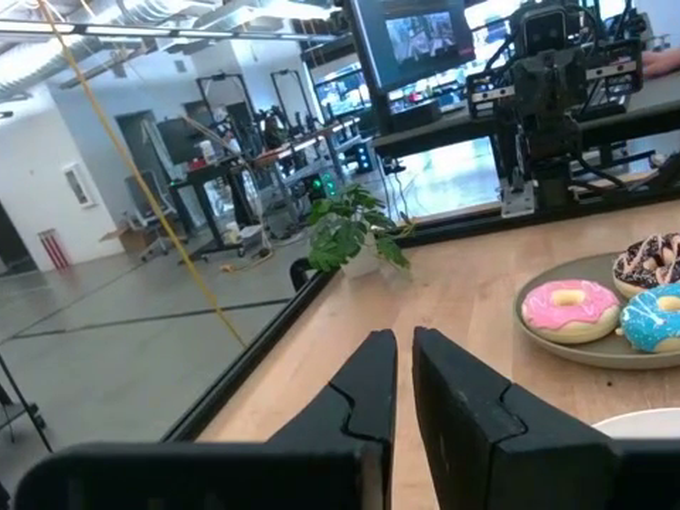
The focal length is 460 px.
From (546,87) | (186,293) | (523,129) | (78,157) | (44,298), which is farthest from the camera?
(78,157)

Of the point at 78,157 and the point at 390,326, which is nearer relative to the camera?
the point at 390,326

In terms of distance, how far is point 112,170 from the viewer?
5246 millimetres

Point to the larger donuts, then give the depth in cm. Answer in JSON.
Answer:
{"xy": [672, 312], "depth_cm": 34.8}

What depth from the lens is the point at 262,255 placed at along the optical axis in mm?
4018

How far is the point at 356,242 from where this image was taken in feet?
2.32

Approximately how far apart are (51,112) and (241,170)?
2.41 metres

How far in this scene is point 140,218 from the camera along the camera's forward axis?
540.1cm

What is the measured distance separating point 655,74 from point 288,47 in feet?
14.84

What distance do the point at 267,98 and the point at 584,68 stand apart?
195.02 inches

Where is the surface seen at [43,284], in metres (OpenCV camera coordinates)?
(-3.216, 0.317, 5.049)

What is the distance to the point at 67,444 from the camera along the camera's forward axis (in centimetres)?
209.8

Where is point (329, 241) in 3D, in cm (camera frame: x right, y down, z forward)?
(-1.6, -2.1, 72.4)

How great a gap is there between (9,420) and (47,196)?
11.907 ft

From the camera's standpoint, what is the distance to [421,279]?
0.65m

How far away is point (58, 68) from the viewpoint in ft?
16.03

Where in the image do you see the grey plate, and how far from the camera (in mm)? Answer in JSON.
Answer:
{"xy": [608, 352], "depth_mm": 379}

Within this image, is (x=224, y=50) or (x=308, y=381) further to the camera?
(x=224, y=50)

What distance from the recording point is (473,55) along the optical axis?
1.47m
